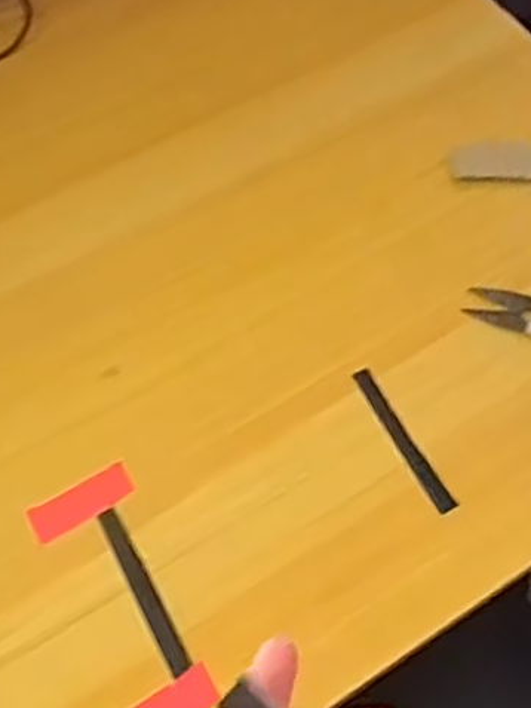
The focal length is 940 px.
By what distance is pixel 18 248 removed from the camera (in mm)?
539

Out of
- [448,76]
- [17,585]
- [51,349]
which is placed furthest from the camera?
[448,76]

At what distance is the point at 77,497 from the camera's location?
18.29 inches

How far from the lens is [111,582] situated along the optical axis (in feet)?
1.457

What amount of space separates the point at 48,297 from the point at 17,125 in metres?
0.129

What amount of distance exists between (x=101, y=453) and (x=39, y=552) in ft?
0.176

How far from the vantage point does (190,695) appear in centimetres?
41.6

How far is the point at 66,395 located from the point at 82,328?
0.039 m

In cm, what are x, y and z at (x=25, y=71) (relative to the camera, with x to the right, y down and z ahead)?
(-15.1, -17.9, 60.3)

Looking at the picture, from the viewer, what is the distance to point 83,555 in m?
0.451

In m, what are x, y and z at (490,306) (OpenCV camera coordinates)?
(0.120, -0.025, 0.491)

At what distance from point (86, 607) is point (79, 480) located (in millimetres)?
60

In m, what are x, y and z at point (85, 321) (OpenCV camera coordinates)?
(-0.095, -0.018, 0.514)

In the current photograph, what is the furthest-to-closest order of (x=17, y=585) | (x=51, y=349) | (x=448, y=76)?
(x=448, y=76) → (x=51, y=349) → (x=17, y=585)

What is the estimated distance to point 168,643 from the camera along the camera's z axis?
42.9cm

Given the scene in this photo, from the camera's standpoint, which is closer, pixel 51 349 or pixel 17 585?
pixel 17 585

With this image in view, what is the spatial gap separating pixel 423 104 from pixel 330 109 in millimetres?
59

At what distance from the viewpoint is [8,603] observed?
1.469ft

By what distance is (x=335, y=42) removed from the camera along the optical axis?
0.597 meters

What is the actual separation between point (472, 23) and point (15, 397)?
36.6 centimetres

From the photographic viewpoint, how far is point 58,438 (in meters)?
0.481

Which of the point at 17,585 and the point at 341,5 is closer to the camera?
the point at 17,585

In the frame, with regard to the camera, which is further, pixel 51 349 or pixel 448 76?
pixel 448 76
